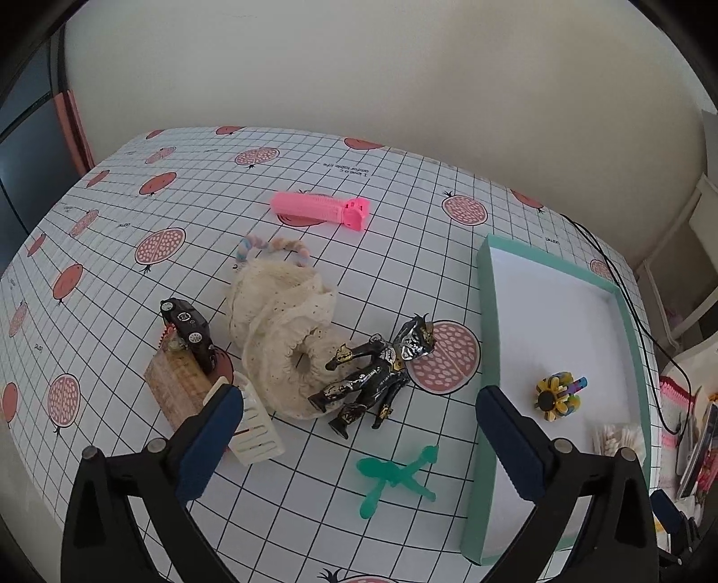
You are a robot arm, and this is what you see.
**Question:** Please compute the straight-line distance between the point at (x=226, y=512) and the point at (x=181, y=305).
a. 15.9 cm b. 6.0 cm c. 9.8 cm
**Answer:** a. 15.9 cm

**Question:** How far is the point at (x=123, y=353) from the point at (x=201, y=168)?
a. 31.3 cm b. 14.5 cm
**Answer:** a. 31.3 cm

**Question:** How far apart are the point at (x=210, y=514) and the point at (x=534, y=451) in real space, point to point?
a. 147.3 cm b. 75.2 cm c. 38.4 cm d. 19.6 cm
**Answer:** d. 19.6 cm

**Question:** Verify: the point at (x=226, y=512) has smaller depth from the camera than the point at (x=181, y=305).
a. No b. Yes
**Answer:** b. Yes

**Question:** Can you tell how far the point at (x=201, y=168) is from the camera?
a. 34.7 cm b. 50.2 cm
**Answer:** a. 34.7 cm

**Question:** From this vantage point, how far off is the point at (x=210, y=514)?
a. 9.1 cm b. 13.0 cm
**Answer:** b. 13.0 cm

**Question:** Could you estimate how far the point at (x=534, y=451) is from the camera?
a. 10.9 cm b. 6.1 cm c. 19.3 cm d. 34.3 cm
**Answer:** b. 6.1 cm

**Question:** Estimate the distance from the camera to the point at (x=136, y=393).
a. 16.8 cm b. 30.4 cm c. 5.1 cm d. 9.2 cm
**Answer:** a. 16.8 cm

